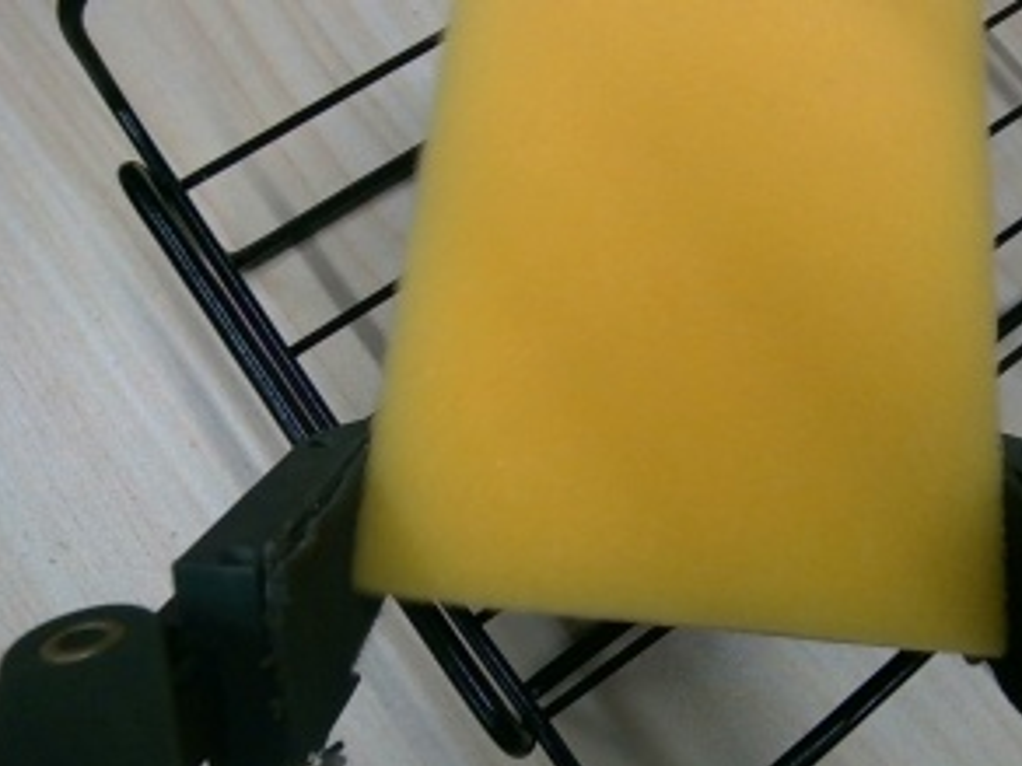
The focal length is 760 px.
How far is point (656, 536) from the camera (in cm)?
7.6
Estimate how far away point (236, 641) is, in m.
0.065
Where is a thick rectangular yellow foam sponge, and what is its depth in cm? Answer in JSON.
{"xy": [684, 428], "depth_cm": 7.7}
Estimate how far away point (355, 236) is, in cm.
16.5
